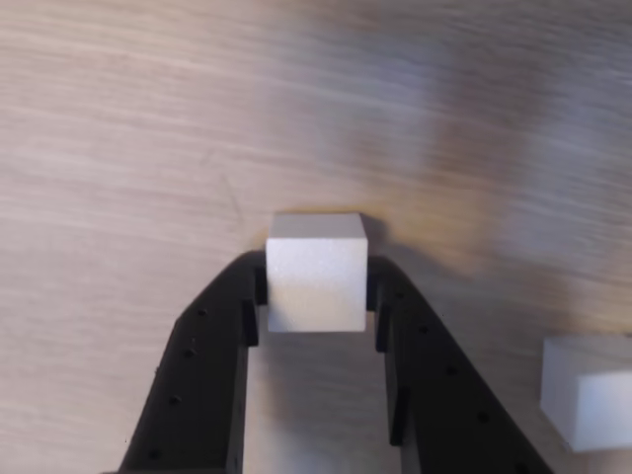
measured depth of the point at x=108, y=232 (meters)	0.116
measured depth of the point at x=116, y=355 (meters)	0.123
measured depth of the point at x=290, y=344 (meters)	0.124
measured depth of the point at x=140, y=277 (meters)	0.119
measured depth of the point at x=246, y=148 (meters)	0.113
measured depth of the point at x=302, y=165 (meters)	0.114
